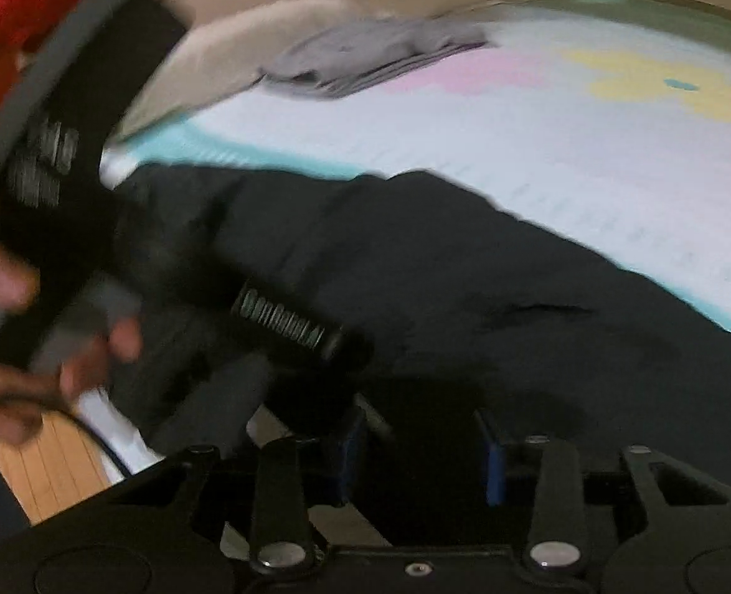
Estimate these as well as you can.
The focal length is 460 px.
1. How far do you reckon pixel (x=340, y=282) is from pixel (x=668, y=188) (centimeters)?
Around 26 cm
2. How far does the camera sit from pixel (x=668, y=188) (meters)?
Around 0.30 m
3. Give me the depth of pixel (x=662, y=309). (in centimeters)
Around 20 cm
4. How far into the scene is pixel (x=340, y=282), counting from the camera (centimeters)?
Around 26 cm
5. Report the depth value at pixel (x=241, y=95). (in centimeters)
Around 62 cm
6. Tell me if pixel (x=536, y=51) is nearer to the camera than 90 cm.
Yes
